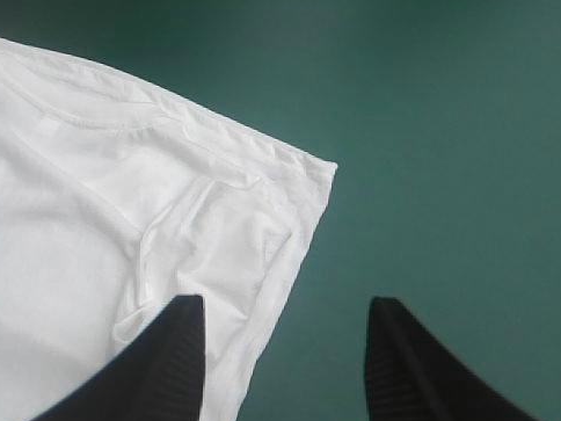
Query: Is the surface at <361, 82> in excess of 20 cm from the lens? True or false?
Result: true
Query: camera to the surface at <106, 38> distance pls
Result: 50.2 cm
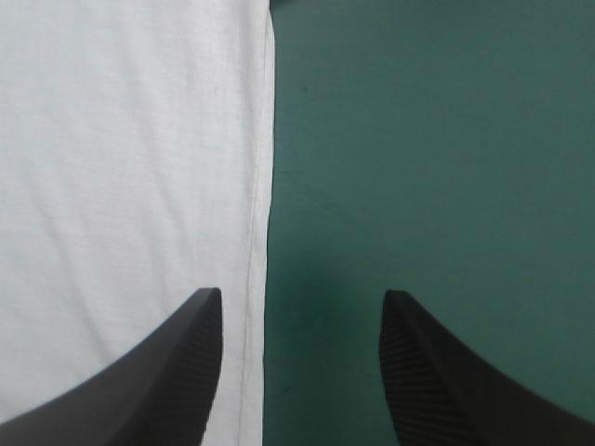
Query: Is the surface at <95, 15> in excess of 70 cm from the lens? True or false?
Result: false
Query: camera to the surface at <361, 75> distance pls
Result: 29.3 cm
